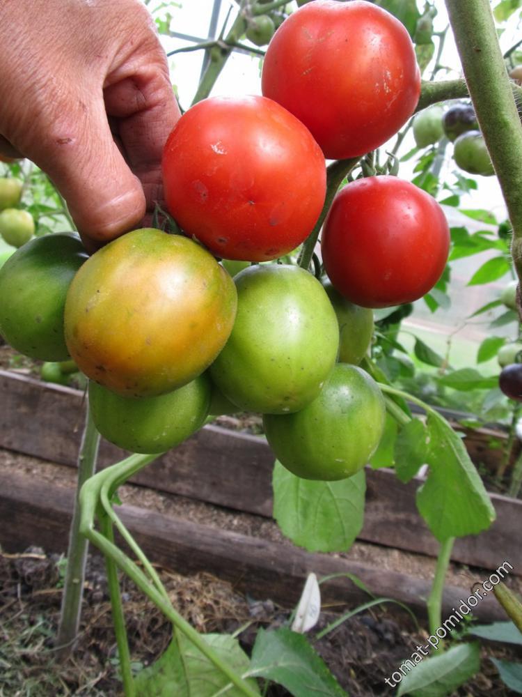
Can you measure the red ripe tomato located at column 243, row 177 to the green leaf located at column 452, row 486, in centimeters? 23.9 centimeters
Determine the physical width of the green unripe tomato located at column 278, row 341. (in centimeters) 4.8 centimeters
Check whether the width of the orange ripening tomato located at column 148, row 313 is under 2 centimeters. No
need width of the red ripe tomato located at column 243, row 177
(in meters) 0.051 meters
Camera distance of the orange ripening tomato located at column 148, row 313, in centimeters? 21.9 centimeters
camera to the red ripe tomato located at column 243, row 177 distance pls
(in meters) 0.225 meters
